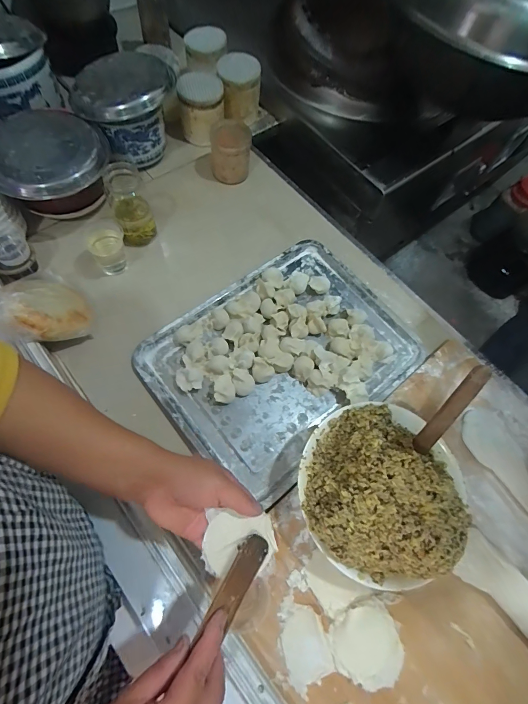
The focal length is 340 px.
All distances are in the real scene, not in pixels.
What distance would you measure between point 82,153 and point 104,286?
217mm

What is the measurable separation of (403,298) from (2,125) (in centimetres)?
80.3

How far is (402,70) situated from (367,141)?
0.17 meters

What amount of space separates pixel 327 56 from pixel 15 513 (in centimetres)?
112.0

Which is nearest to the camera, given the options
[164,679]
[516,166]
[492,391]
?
[164,679]

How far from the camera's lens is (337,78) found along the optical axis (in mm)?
866

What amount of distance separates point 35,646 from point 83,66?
90.4 cm

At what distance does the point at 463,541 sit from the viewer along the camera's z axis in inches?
14.82

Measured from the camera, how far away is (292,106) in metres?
0.88

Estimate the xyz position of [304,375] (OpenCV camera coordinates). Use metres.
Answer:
(0.069, 0.040, 0.574)

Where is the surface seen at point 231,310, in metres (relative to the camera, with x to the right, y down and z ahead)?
(-0.058, -0.074, 0.611)

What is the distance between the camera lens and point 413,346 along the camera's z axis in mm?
636

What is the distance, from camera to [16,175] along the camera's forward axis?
541 mm

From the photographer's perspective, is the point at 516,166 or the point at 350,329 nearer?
the point at 350,329

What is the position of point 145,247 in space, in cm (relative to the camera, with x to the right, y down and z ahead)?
(-23.3, -20.6, 67.3)

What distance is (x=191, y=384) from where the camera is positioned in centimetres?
54.5

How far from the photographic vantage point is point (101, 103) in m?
0.60

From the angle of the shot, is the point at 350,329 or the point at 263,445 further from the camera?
the point at 350,329

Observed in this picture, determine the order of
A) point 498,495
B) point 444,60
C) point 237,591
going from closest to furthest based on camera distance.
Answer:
point 237,591 → point 498,495 → point 444,60

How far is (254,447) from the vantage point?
0.54 m

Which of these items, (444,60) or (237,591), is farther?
(444,60)

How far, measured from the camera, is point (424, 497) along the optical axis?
36.2cm

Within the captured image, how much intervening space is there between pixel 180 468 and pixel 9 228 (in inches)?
21.14
